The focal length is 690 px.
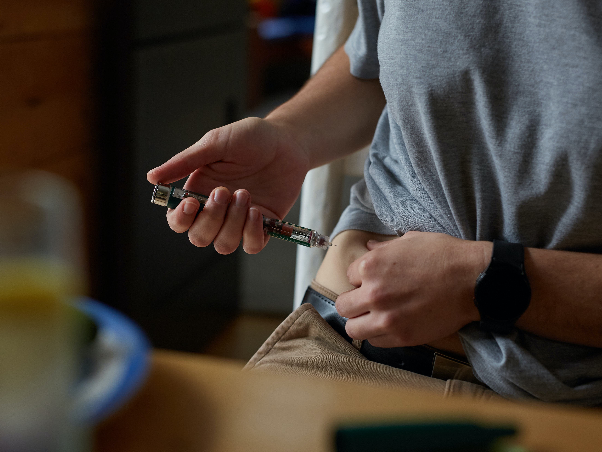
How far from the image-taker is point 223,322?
227 cm

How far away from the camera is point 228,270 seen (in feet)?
7.51

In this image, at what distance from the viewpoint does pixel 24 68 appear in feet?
4.66

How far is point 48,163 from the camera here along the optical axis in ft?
5.01

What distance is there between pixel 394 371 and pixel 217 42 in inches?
59.9

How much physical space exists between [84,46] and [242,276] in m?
1.13

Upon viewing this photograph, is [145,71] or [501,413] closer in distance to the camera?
[501,413]

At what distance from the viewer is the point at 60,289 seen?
0.22 meters

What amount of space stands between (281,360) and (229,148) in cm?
24

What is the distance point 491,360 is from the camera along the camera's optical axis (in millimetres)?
651

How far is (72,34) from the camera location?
155 cm

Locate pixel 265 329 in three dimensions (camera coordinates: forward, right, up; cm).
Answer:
(226, -12, -34)

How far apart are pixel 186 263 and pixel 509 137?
146 cm

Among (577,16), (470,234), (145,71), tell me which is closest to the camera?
(577,16)

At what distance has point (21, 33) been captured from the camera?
55.1 inches

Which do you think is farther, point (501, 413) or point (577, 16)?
point (577, 16)

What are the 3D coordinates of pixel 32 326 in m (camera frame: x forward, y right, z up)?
(0.21, -0.08, -0.03)

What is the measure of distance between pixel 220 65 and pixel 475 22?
1485mm

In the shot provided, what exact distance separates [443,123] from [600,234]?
186mm

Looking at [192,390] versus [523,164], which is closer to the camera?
[192,390]

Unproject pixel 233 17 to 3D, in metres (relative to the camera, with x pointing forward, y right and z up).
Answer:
(2.12, -0.21, 0.64)

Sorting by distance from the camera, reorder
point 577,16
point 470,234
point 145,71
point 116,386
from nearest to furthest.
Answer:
point 116,386 → point 577,16 → point 470,234 → point 145,71

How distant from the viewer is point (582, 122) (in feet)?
2.00
